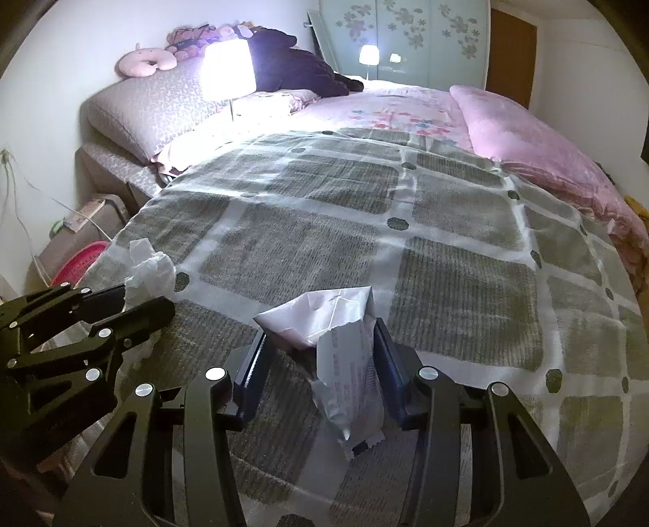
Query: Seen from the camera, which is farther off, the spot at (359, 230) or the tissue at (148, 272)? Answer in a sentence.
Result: The spot at (359, 230) is further away.
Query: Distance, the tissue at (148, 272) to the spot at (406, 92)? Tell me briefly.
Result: Just about 180.1 cm.
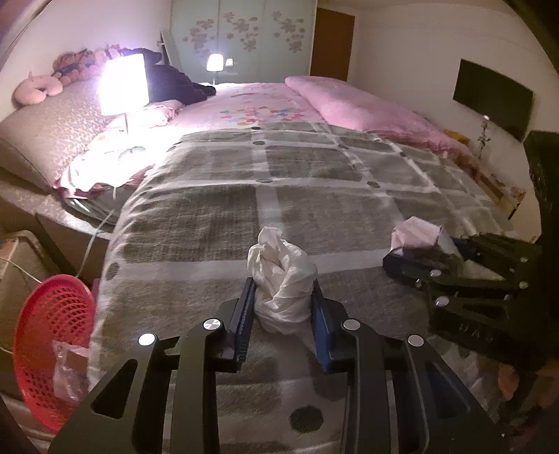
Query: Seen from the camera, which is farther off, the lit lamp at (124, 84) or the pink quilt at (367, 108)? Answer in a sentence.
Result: The pink quilt is further away.
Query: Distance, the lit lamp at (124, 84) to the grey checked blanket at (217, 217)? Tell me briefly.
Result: Just about 61.3 cm.
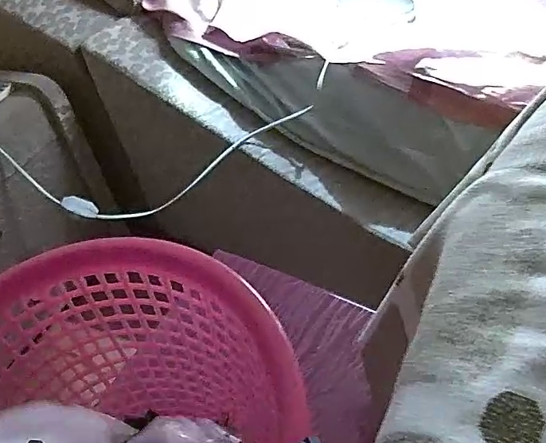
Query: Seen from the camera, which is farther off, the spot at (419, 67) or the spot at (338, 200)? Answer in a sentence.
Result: The spot at (338, 200) is further away.
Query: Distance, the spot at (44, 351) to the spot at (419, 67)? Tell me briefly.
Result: Just about 49.6 cm.
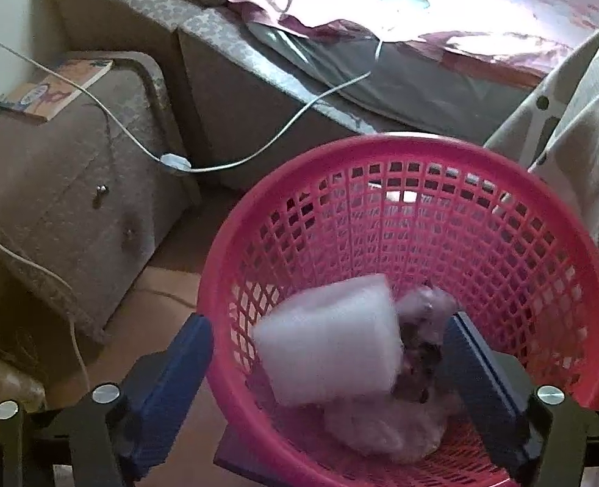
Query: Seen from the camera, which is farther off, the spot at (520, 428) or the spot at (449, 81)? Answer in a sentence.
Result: The spot at (449, 81) is further away.
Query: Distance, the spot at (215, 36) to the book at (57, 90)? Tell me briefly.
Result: Just about 33.7 cm.
